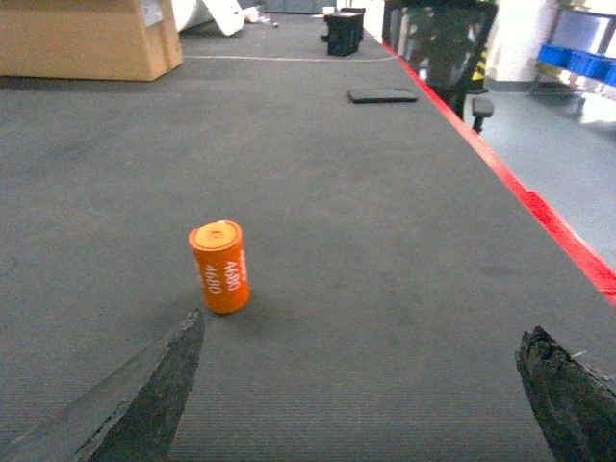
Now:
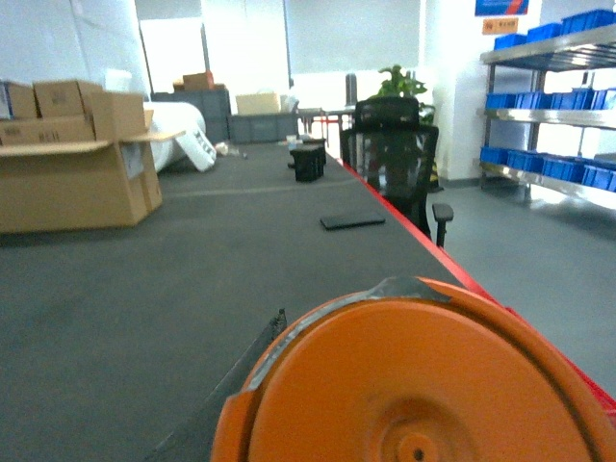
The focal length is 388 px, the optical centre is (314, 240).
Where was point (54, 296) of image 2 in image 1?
[69, 136]
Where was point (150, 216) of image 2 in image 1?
[169, 72]
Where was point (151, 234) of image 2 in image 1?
[169, 90]
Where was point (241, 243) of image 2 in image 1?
[261, 106]
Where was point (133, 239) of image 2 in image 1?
[150, 93]
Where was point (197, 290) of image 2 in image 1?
[212, 143]
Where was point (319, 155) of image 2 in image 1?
[355, 28]
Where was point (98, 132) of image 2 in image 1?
out of view
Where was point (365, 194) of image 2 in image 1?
[400, 72]
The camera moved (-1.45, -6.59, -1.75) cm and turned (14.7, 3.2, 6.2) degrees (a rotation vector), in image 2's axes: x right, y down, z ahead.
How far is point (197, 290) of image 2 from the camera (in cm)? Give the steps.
In image 1: (212, 143)
Lens distortion: small
Without the rotation = (212, 143) rotated by (-14.7, -3.2, -6.2) degrees = (187, 256)
Parallax in y = 256 - 290 = -34 px
Pixels from centre = 256 - 240 = 16 px
Depth = (focal length * move down - pixels from centre * move ahead) / parallax = (388 * (-6.59) - 16 * (-1.75)) / (-34) = (-2556.92 - (-28)) / (-34) = -2528.92 / (-34) = 74.4 cm
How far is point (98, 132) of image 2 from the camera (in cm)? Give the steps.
In image 1: out of view, so can't triangulate
Depth by eye ≈ 106.3 cm
